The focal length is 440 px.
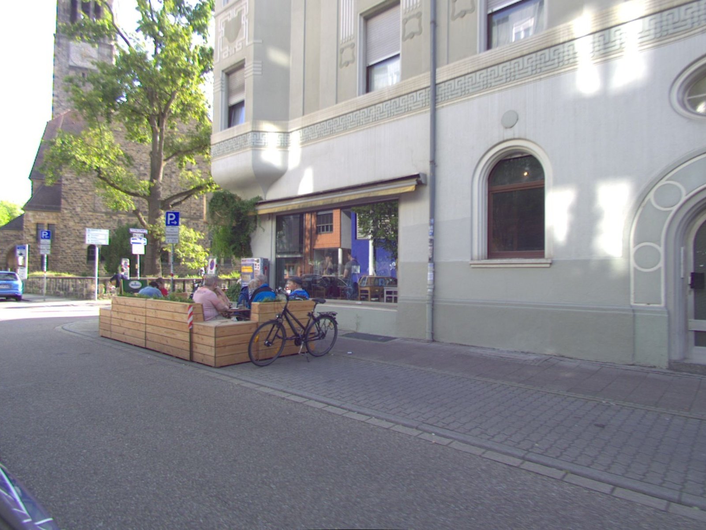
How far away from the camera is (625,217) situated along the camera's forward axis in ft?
21.7

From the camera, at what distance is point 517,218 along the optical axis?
11.7 metres

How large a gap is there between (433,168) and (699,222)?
14.3ft

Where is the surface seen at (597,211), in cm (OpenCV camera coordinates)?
(385, -82, 690)

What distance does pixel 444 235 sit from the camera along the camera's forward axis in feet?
28.6

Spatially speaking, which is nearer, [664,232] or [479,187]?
[664,232]

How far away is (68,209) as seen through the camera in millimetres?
38246

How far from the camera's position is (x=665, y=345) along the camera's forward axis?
246 inches

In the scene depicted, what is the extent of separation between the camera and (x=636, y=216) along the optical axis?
648 centimetres

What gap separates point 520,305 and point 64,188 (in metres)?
41.9

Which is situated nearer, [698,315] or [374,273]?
[698,315]

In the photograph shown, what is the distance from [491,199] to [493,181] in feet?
1.16

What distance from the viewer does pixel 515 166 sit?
33.0 ft

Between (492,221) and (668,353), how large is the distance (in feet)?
11.5

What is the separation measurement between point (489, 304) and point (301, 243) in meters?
9.79

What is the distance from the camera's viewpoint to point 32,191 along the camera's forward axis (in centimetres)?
4476

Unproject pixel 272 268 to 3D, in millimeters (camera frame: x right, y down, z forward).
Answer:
(-2264, 98, 12371)

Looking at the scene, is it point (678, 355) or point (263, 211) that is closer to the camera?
point (678, 355)

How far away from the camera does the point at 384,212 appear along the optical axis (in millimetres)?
17765

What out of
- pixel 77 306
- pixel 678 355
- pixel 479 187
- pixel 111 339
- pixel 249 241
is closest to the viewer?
pixel 678 355

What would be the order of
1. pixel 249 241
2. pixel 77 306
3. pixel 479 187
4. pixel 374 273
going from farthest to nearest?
1. pixel 77 306
2. pixel 249 241
3. pixel 374 273
4. pixel 479 187

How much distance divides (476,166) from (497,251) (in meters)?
1.63

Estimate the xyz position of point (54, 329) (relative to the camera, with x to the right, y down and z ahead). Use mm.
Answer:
(-7549, 1594, 11227)
